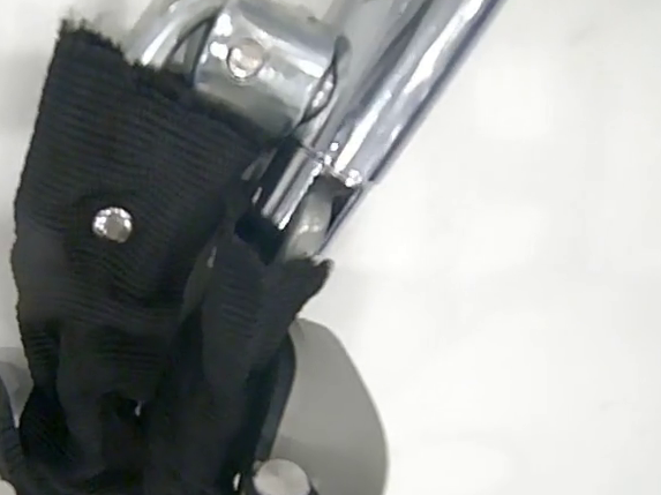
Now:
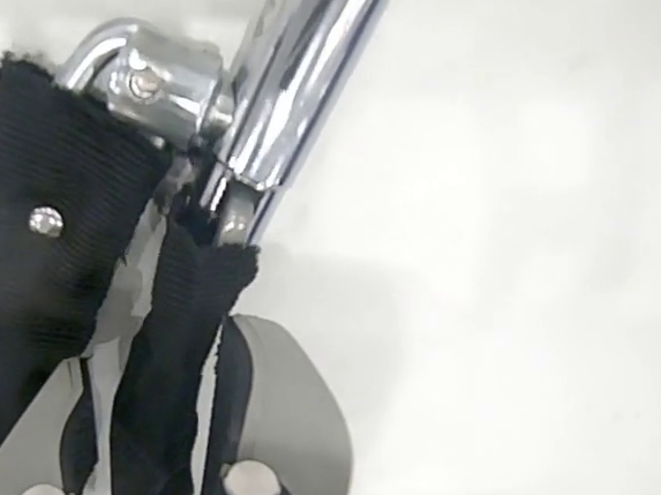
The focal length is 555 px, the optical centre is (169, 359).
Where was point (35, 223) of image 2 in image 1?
moved
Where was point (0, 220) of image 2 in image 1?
moved
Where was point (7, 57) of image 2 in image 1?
moved
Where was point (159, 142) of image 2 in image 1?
moved
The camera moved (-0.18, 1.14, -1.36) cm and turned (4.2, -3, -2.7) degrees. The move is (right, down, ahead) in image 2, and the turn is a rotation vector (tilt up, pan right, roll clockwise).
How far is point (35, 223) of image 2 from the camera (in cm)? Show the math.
Match in image 1: it moved, so can't triangulate
Estimated depth ≈ 10.7 cm
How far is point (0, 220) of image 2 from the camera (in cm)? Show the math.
Match in image 1: it moved, so can't triangulate
Estimated depth ≈ 10.9 cm
